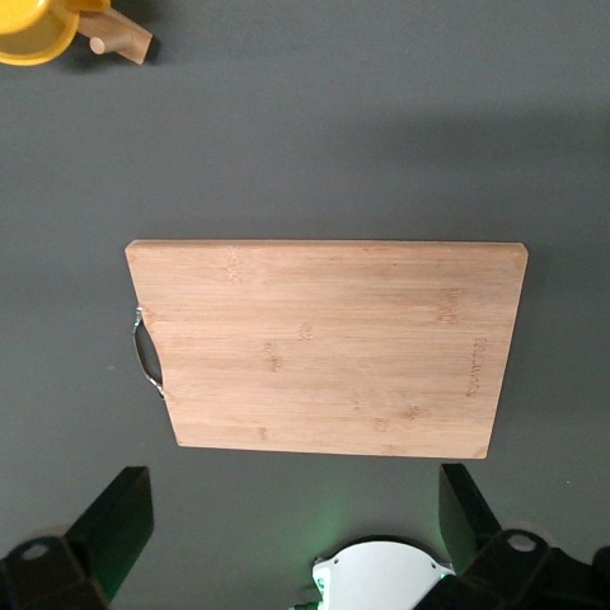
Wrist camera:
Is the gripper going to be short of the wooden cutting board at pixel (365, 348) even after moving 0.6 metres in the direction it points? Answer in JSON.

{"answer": false}

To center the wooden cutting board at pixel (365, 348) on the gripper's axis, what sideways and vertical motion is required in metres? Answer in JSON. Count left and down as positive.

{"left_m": -0.044, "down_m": -0.003}

